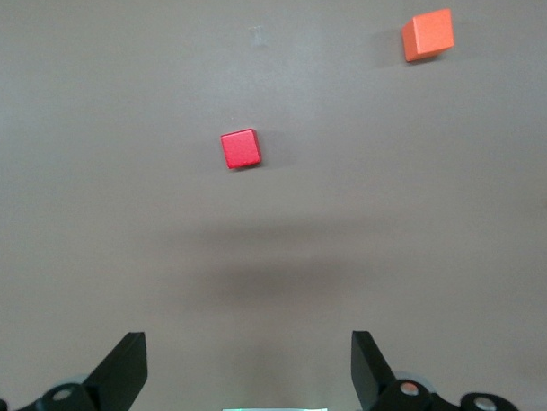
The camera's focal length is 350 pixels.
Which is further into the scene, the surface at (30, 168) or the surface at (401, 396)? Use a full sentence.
When the surface at (30, 168) and the surface at (401, 396) are compared by camera distance, the farther is the surface at (30, 168).

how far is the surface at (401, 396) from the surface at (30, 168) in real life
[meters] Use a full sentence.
The real-world distance between the surface at (30, 168) and the surface at (401, 396) is approximately 0.648 metres.

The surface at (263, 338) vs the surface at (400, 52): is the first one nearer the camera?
no

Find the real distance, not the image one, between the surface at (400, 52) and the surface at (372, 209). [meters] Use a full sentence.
Taking depth into account, the surface at (400, 52) and the surface at (372, 209) are 0.241 metres apart.

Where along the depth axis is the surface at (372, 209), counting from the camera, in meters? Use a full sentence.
The camera sees the surface at (372, 209) at a depth of 0.562 metres.

